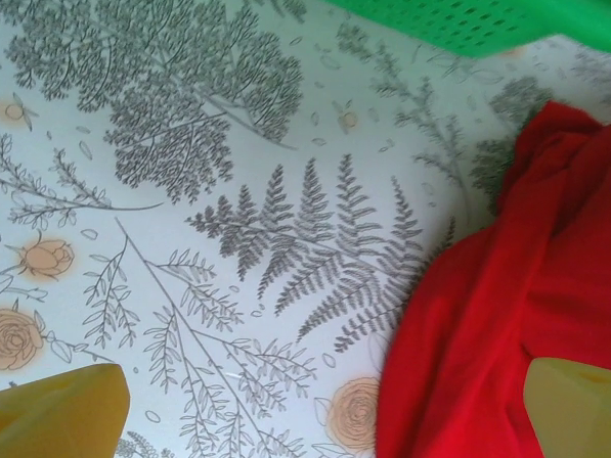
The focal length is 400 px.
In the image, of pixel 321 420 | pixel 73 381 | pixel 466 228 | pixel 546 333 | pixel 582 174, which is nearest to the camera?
pixel 73 381

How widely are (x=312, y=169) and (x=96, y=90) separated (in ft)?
0.360

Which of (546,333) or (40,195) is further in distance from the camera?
(40,195)

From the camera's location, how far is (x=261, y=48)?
207 millimetres

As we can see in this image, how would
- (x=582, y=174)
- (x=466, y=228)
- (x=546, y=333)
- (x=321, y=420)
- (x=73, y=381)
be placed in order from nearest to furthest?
(x=73, y=381), (x=546, y=333), (x=582, y=174), (x=321, y=420), (x=466, y=228)

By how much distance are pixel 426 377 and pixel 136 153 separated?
178 mm

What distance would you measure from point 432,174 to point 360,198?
4.6cm

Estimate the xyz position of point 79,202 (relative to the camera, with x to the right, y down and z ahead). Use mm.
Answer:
(-105, -12, 187)

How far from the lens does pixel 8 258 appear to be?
0.181 meters

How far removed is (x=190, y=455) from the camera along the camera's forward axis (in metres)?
0.194

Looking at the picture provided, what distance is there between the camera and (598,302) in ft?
0.489

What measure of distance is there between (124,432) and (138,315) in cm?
5.6

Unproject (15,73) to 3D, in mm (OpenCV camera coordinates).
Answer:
(-131, -70, 183)

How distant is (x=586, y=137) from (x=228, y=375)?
0.732 feet

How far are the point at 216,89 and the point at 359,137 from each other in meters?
0.079

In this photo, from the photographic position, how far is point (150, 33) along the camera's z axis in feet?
0.642

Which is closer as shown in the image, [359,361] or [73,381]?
[73,381]

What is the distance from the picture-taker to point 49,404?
7.3 cm

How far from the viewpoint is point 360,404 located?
8.40 inches

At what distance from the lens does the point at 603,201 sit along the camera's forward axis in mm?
159

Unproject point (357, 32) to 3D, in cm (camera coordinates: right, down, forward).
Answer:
(2.9, -10.8, 21.9)

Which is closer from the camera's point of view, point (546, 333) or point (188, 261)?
point (546, 333)

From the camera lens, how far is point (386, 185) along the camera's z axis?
220mm
